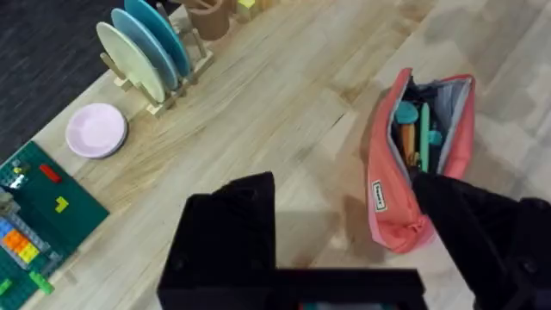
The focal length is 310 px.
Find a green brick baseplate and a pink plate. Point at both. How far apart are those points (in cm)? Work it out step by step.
Green brick baseplate: at (39, 207), depth: about 41.1 cm
Pink plate: at (97, 129), depth: about 43.7 cm
Gap across the image: about 12.2 cm
Depth gap = 43.7 - 41.1 = 2.6 cm
Straight-line distance = sqrt(gap across the image^2 + depth gap^2) = sqrt(12.2^2 + 2.6^2) = 12.5 cm
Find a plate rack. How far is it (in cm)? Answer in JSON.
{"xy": [166, 102], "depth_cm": 44.4}
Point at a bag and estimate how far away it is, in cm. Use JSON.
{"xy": [392, 202], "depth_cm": 35.3}
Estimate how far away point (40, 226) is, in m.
0.404
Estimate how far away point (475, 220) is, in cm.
15.7
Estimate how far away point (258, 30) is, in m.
0.493
